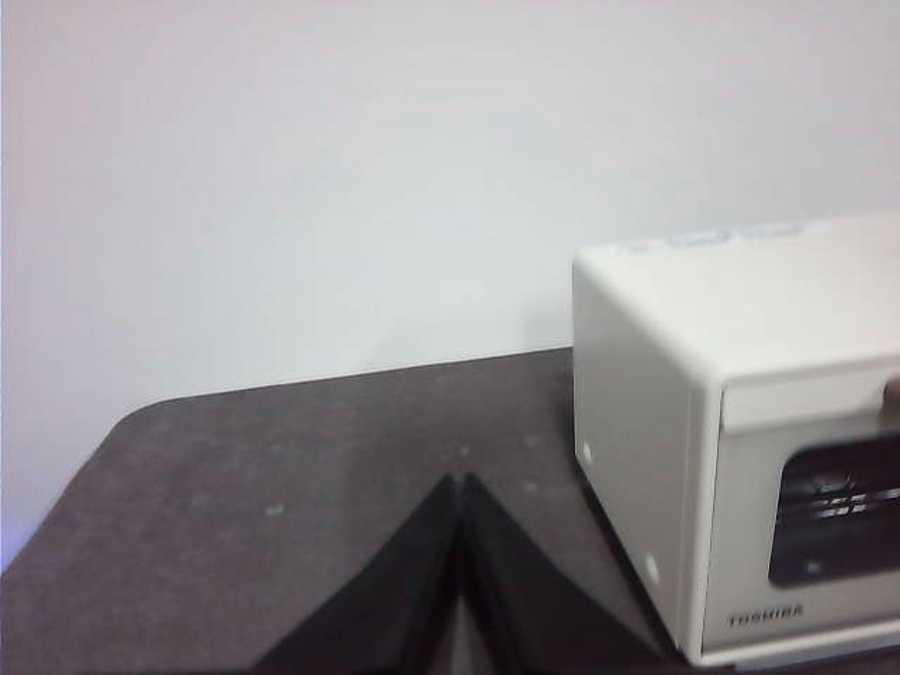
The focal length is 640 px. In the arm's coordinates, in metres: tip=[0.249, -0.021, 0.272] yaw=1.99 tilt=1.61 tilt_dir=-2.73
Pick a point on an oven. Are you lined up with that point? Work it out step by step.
Oven: pixel (746, 423)
Spot straight below the gripper: below the picture
Gap right in the picture ≈ 0.116 m
Gap up in the picture ≈ 0.145 m
Picture right, in the arm's axes = (cos(yaw), sin(yaw)) = (cos(1.99), sin(1.99)) = (-0.407, 0.913)
Picture up, in the arm's axes = (-sin(yaw), cos(yaw)) = (-0.913, -0.407)
Move = gap right * picture right + gap up * picture up = 0.116 * (-0.407, 0.913) + 0.145 * (-0.913, -0.407) = (-0.180, 0.047) m
Goal = tip + move = (0.249, -0.021) + (-0.180, 0.047) = (0.069, 0.026) m
Length of the move = sqrt((-0.180)^2 + 0.047^2) = 0.186 m
Lined up (within 0.02 m)? 0.186 >= 0.02, so no
